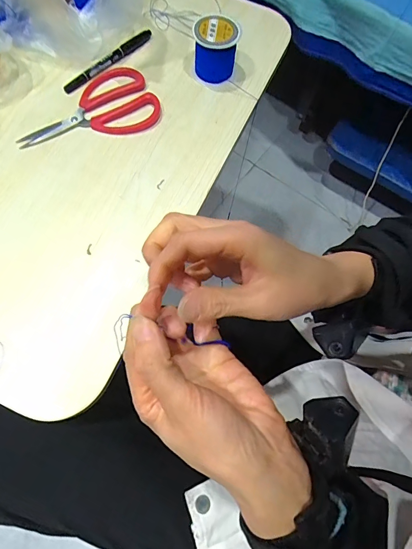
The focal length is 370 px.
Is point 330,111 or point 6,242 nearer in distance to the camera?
point 6,242

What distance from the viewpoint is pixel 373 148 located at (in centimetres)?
83.6

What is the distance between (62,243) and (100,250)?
39mm

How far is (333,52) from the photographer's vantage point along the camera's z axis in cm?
69.1

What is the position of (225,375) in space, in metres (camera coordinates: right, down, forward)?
(0.012, 0.065, 0.237)

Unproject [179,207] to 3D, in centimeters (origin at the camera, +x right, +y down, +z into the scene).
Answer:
(-2.8, -7.2, 39.5)

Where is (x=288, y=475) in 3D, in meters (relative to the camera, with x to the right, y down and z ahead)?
(0.047, 0.114, 0.209)

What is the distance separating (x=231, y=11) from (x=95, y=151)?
0.961 feet

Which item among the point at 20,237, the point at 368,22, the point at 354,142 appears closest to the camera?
the point at 20,237

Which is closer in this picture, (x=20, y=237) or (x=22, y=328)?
(x=22, y=328)

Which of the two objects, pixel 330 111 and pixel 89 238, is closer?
pixel 89 238

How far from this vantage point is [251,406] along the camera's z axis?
0.222 m

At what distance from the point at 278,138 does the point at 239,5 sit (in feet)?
1.756

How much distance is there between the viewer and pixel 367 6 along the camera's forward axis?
0.647 m

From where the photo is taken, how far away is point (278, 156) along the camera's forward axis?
1.035m

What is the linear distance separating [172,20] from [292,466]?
0.546 meters

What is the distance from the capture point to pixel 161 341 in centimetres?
20.1

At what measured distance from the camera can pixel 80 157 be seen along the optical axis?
41.9cm

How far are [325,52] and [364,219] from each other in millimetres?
437

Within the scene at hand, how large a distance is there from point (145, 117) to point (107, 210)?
12.6 cm

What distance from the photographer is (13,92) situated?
1.461 ft

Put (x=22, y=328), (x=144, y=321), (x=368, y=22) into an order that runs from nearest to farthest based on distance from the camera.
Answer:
1. (x=144, y=321)
2. (x=22, y=328)
3. (x=368, y=22)

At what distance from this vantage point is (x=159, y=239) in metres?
0.242
